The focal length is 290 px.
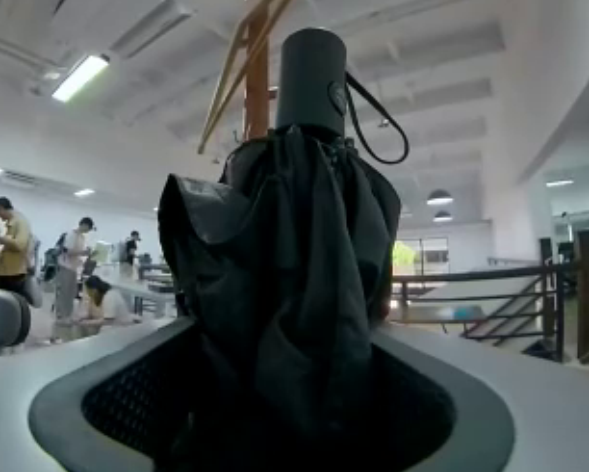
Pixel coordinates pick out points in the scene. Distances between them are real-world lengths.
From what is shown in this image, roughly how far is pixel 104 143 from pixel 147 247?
1.78 metres

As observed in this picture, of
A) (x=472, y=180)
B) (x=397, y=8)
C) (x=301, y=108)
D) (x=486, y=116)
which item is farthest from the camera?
(x=472, y=180)

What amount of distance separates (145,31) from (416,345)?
93.33 inches

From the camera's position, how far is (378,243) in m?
0.10

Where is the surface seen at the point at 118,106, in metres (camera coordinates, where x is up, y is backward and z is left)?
(1.719, -3.366, 2.484)

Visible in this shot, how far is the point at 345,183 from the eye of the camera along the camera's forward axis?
10.1 cm

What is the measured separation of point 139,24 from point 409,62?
9.436ft

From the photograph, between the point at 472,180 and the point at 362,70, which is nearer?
the point at 362,70

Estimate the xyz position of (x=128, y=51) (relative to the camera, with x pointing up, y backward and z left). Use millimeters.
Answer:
(1400, -1758, 1319)

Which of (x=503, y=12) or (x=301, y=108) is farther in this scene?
(x=503, y=12)

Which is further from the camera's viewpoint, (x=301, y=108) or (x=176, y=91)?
(x=176, y=91)

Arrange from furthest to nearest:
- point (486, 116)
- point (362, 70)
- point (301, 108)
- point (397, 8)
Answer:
point (486, 116)
point (362, 70)
point (397, 8)
point (301, 108)

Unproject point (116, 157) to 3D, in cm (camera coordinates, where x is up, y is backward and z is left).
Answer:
(103.2, -357.0, 252.6)

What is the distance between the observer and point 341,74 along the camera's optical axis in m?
0.11

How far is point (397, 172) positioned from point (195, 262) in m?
5.17

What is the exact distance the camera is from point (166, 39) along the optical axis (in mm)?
2232

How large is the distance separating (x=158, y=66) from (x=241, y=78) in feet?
10.50

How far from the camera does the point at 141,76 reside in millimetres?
2758

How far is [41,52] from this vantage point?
6.255 feet

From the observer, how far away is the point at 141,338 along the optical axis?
9.0 cm

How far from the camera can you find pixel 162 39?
7.308 ft

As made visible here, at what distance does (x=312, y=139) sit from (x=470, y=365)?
0.09 m

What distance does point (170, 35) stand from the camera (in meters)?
2.19
